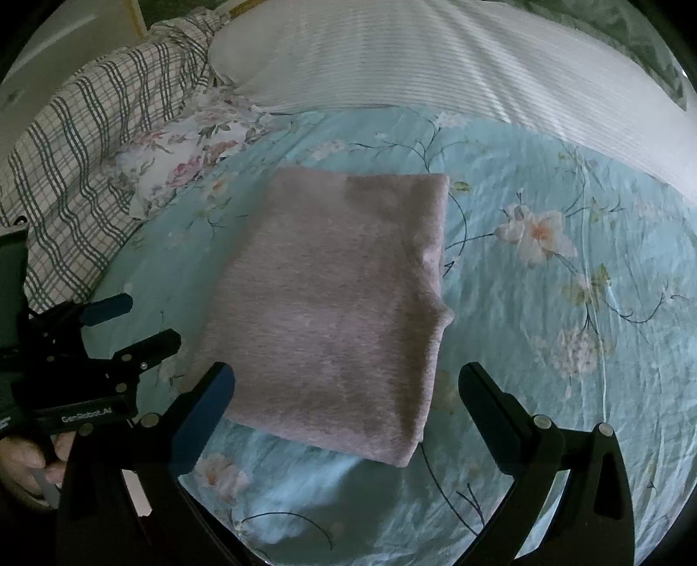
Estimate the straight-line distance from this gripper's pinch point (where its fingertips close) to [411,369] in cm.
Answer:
6.9

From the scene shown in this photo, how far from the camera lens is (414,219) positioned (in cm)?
24.2

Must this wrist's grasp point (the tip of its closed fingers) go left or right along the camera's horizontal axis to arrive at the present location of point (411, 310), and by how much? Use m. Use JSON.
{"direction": "right", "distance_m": 0.051}

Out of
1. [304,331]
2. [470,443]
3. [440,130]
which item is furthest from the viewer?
[440,130]

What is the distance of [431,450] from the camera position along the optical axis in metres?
0.16

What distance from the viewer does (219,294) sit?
0.25 m

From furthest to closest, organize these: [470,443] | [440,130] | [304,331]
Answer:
1. [440,130]
2. [304,331]
3. [470,443]

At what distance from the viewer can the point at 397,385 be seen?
173 millimetres

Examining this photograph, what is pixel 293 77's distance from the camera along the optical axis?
52.7 cm

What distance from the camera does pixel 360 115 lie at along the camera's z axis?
0.51m

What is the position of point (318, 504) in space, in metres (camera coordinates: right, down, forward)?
(-0.018, 0.161, 0.151)

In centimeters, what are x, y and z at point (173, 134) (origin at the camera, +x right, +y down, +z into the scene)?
(-43.5, -39.4, 50.7)

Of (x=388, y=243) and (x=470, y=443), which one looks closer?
(x=470, y=443)

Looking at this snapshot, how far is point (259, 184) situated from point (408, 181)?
0.946 feet

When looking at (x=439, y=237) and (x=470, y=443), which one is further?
(x=439, y=237)

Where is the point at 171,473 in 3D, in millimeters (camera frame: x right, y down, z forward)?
(-44, 48, 46)

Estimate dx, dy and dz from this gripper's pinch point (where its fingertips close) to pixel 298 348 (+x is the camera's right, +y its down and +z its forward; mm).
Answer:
(-35, 11, 75)

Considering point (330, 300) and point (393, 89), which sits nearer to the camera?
point (330, 300)

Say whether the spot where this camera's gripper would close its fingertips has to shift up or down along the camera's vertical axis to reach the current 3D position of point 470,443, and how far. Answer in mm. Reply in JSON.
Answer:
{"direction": "down", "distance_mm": 76}

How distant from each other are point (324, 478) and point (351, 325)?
4.84 inches

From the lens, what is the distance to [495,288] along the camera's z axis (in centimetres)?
22.6

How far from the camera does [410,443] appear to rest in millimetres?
148

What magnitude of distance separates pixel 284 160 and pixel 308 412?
462 millimetres

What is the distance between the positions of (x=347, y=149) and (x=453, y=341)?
1.283 ft

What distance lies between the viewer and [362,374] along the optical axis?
0.602 ft

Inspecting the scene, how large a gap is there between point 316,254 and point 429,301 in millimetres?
110

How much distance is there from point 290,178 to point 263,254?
0.13 m
